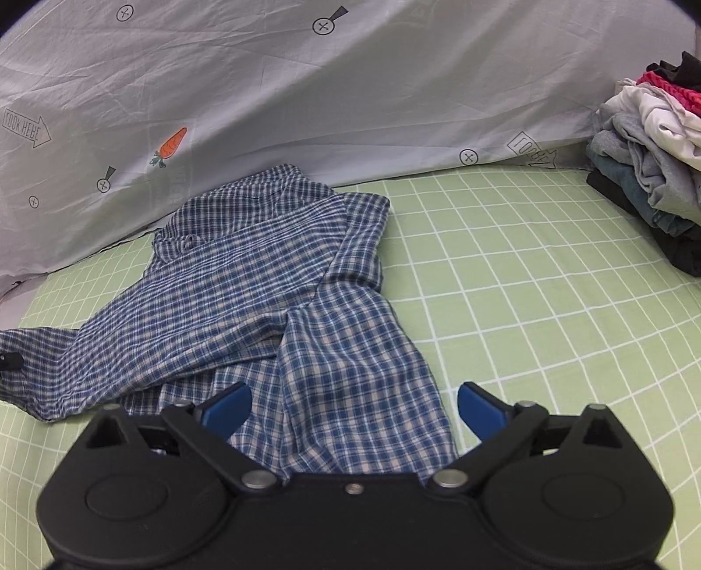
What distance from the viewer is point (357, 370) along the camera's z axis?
20.2 centimetres

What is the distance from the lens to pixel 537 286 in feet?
0.892

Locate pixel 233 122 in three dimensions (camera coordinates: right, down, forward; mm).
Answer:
(-171, -251, 375)

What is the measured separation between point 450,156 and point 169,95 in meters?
0.415

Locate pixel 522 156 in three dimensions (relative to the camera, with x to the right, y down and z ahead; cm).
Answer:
(25.9, -23.4, 42.8)

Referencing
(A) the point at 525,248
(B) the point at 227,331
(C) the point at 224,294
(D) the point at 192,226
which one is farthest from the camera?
(D) the point at 192,226

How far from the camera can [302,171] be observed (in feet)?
1.476

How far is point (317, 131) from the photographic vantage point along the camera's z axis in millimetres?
417

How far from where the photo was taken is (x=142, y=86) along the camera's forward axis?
0.985 ft

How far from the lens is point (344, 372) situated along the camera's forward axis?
199mm

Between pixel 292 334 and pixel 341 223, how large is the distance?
0.455 ft

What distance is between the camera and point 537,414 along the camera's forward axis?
0.077 meters

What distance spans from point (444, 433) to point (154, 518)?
0.181m

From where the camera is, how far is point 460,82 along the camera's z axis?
1.194ft

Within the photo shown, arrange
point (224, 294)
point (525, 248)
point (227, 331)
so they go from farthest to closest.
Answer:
point (525, 248) > point (224, 294) > point (227, 331)

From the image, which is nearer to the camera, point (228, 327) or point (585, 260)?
point (228, 327)

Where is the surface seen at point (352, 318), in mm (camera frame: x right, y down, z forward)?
(-4, 9, 228)

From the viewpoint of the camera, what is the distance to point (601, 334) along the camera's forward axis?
0.225 m

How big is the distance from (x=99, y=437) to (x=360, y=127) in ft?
1.527

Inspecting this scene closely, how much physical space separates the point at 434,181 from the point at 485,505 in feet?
1.455

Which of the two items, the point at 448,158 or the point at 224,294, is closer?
the point at 224,294

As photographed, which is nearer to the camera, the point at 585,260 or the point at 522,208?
the point at 585,260

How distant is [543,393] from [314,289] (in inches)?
7.52
